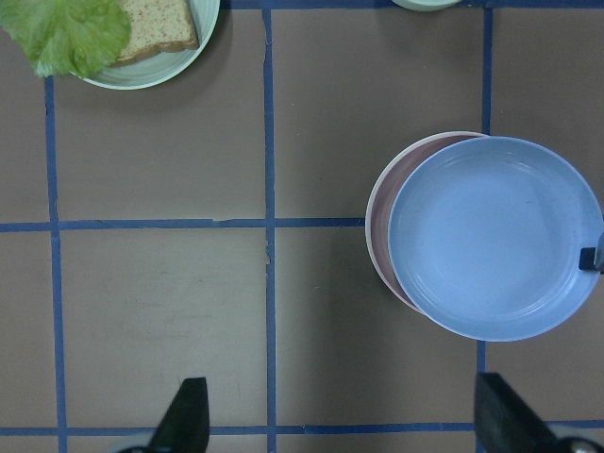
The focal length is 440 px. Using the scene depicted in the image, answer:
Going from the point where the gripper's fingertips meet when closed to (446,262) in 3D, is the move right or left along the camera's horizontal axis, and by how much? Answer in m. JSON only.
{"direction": "right", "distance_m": 0.135}

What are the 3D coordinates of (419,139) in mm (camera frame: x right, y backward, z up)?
(129, -492, 100)

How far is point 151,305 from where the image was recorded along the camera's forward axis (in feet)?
1.63

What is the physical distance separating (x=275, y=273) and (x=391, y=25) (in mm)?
305

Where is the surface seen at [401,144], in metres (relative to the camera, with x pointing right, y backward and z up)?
(0.109, -0.492, 0.094)

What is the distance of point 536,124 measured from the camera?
0.49 m

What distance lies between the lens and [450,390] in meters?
0.51

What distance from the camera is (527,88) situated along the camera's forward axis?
48.9cm

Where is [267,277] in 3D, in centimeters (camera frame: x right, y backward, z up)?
(-4.2, -49.8, -5.7)

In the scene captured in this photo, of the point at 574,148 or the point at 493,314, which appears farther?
the point at 574,148

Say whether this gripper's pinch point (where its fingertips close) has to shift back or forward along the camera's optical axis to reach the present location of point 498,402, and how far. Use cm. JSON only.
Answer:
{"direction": "back", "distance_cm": 3.2}

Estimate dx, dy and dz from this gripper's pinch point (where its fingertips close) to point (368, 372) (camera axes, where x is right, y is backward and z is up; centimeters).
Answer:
(6.1, -34.5, -10.9)

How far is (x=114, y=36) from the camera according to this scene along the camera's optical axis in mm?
455

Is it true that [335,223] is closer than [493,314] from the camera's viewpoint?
No

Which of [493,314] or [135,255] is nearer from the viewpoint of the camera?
[493,314]

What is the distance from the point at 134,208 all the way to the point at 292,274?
19.1cm

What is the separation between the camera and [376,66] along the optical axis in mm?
487

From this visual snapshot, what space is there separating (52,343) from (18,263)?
0.10 m

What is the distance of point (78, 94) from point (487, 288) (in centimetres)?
48.7

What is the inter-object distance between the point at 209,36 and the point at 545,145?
0.39m

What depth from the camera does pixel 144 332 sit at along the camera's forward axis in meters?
0.50

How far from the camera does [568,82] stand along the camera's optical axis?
48.9cm

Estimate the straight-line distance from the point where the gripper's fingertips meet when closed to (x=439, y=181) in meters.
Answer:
0.33

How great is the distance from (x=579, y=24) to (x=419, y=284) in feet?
1.13

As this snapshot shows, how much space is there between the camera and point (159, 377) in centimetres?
50.2
